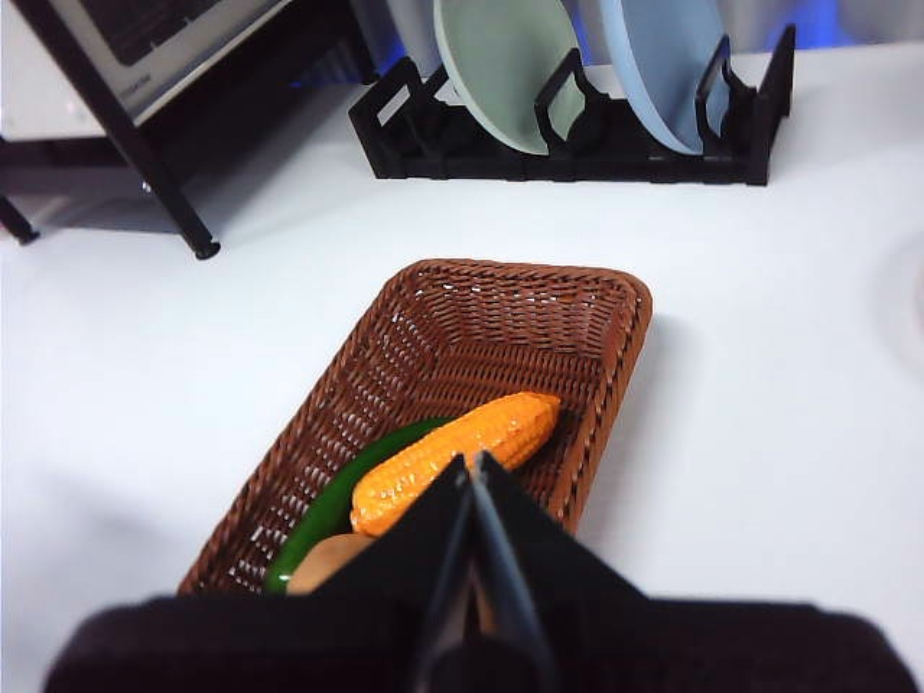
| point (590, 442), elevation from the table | 6.2 cm |
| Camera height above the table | 34.8 cm |
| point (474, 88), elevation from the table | 10.5 cm |
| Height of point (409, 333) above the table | 3.8 cm |
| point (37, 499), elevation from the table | 0.0 cm |
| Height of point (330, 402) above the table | 5.8 cm |
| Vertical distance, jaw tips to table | 24.2 cm |
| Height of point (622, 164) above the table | 1.7 cm |
